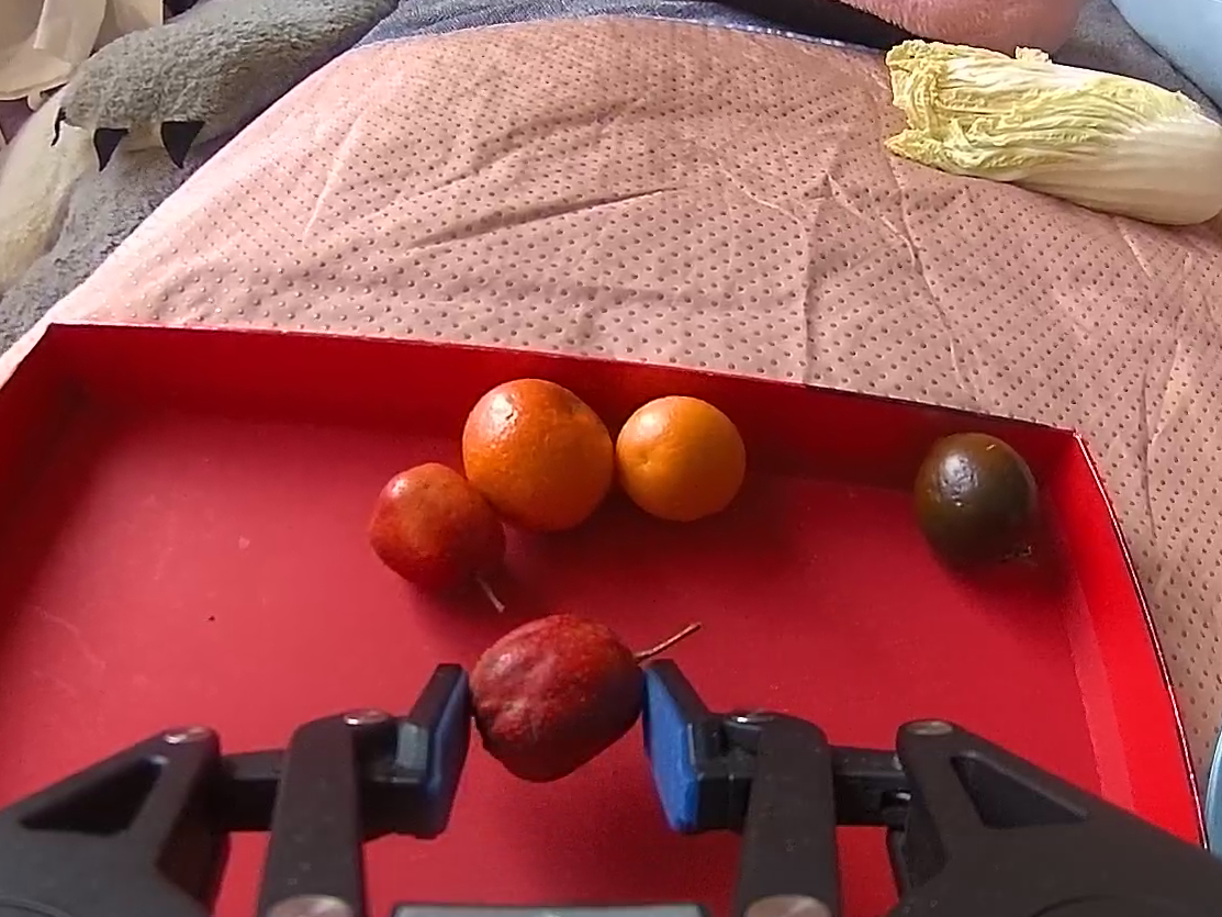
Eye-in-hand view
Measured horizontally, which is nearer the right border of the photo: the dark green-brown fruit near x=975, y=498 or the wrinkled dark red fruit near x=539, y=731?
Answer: the dark green-brown fruit
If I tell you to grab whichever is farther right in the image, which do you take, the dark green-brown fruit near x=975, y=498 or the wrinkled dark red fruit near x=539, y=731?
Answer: the dark green-brown fruit
